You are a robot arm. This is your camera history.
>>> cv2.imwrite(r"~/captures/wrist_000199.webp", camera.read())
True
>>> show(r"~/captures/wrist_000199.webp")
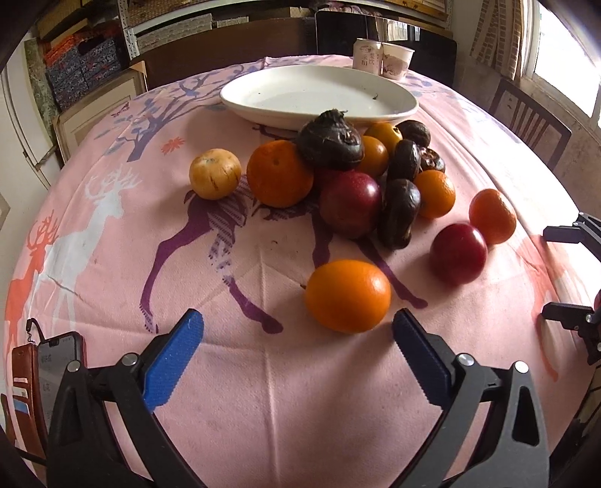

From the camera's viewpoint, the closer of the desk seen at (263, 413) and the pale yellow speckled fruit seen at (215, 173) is the desk.
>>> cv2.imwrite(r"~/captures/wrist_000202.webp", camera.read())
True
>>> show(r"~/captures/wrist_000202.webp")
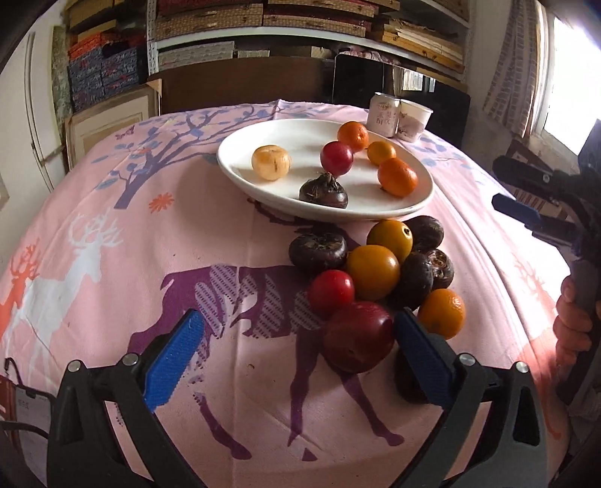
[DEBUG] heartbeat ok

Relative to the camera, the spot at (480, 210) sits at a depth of 0.254 m.
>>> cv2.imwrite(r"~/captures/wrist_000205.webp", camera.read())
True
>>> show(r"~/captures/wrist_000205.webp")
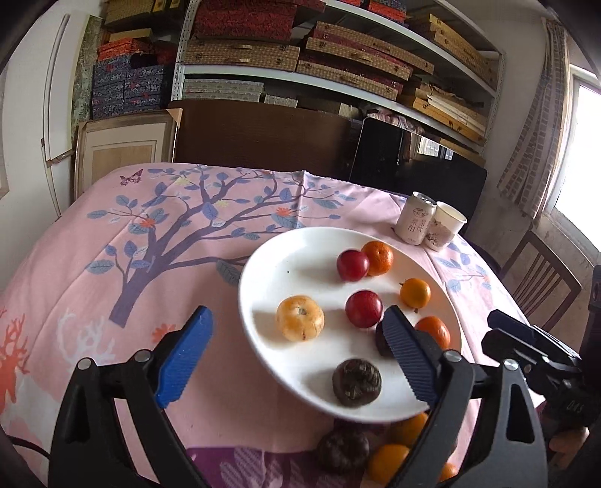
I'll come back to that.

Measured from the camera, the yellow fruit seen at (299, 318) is 0.186 m away.
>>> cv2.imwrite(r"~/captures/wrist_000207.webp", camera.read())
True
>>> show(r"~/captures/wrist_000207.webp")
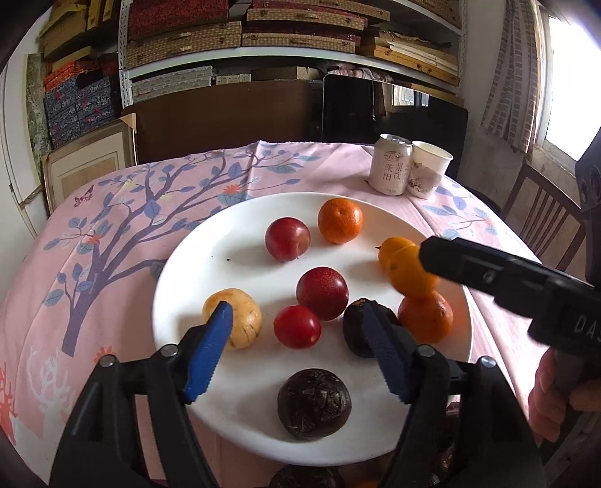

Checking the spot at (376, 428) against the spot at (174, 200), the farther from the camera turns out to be the spot at (174, 200).
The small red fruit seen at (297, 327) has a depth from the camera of 0.141 m.
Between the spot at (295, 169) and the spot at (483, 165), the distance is 1.382 m.
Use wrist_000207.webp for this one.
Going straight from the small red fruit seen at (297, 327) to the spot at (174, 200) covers 0.278 m.
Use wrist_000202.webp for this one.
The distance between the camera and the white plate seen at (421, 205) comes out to 0.184 m.
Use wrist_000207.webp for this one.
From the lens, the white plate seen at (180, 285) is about 0.168 m away.
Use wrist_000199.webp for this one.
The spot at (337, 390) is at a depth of 0.095 m.
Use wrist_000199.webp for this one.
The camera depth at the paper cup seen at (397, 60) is 0.335 m.
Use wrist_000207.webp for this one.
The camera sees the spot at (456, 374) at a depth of 0.062 m.
